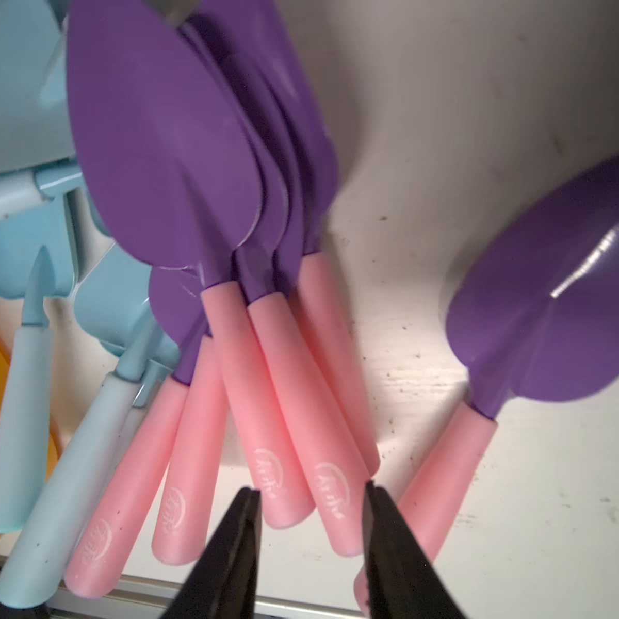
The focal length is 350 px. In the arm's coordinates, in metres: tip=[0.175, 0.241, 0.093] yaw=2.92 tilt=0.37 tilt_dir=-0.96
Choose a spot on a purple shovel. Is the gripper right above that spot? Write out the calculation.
Purple shovel: at (565, 295)
Where the gripper would land: (348, 398)
Gap right in the image ≈ 0.083 m
Gap up in the image ≈ 0.045 m
Image right, in the arm's axes = (cos(yaw), sin(yaw)) = (cos(2.92), sin(2.92)) = (-0.976, 0.220)
Image up, in the arm's axes = (-sin(yaw), cos(yaw)) = (-0.220, -0.976)
Move = gap right × image right + gap up × image up = 0.083 × (-0.976, 0.220) + 0.045 × (-0.220, -0.976) = (-0.091, -0.026) m
New position = tip + move = (0.175, 0.241) + (-0.091, -0.026) = (0.084, 0.215) m
Distance to move = √((-0.091)² + (-0.026)²) = 0.095 m
Lined up (within 0.02 m)? 0.095 ≥ 0.02, so no
